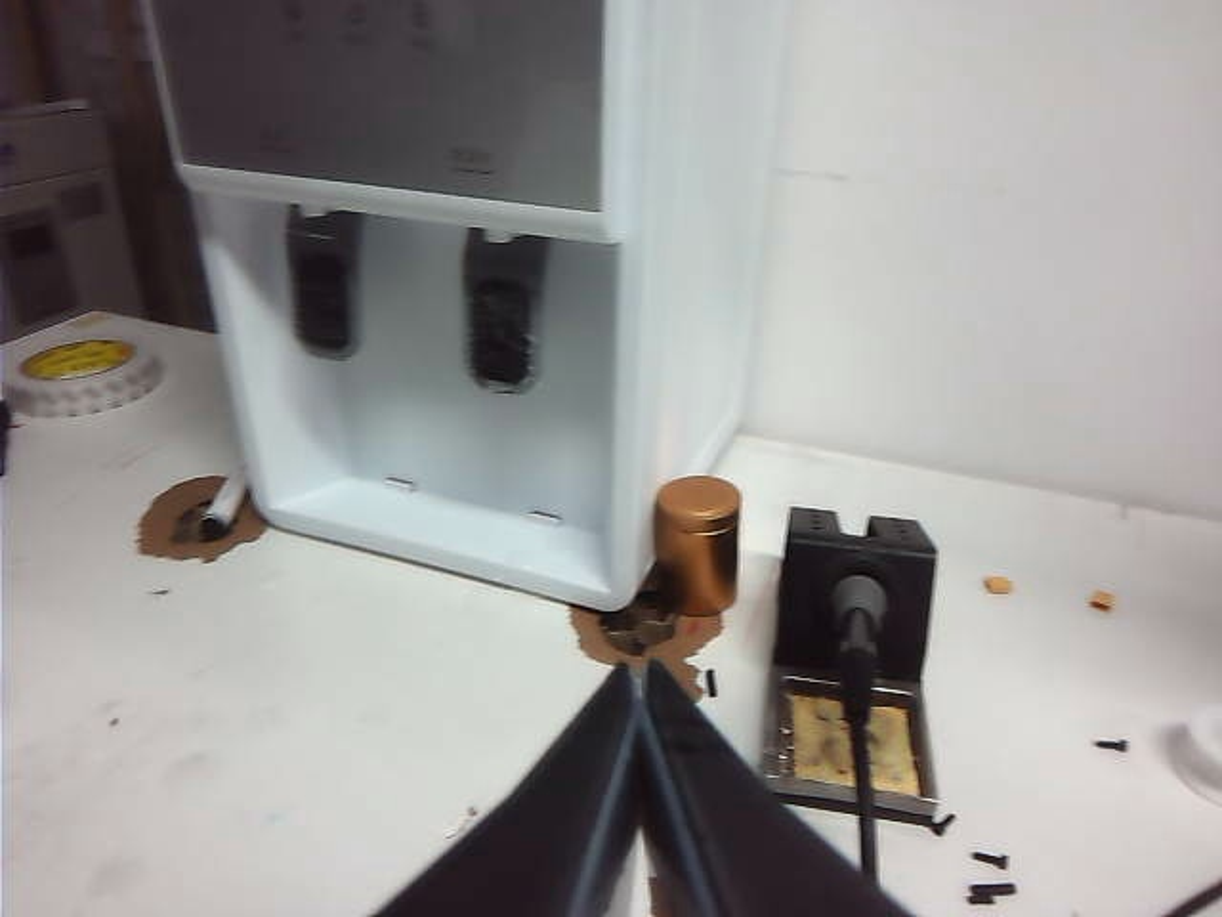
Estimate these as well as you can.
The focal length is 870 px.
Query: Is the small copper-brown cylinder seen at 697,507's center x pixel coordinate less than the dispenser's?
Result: no
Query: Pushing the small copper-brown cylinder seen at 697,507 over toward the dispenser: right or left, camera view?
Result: left
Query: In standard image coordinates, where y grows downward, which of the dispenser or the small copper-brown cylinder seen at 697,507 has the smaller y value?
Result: the dispenser
